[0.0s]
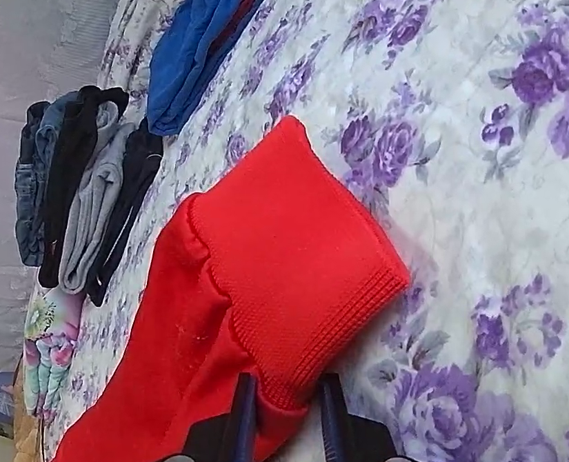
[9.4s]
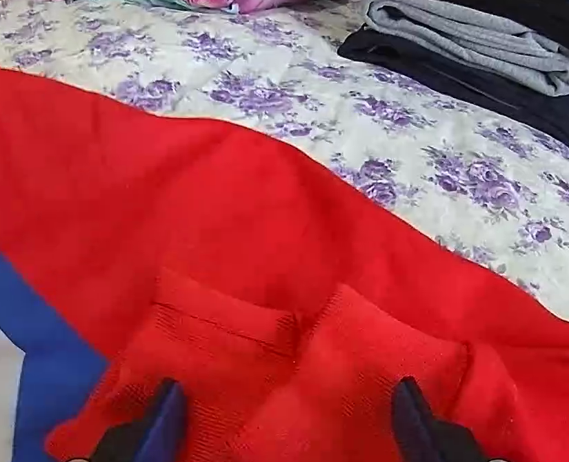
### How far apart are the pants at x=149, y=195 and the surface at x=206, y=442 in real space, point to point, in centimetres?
10.8

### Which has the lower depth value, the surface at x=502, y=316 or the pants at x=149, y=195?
surface at x=502, y=316

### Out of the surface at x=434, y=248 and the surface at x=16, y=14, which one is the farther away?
surface at x=16, y=14

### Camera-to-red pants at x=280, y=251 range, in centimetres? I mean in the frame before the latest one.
12.1

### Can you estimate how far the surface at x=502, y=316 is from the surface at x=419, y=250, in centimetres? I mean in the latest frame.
4.3

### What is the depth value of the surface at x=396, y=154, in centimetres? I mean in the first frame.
12.4

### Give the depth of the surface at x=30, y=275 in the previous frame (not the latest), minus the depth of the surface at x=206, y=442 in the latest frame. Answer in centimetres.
98.6

